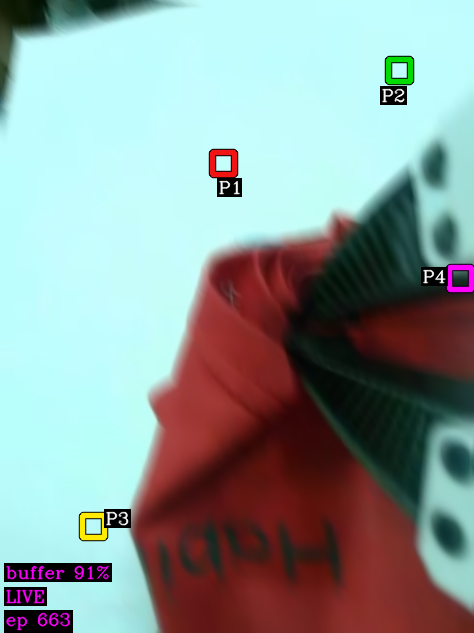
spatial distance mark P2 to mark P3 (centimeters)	29.7
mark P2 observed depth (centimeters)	25.8
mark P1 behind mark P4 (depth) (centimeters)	19.0
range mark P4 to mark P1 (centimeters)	21.2
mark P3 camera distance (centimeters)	21.9
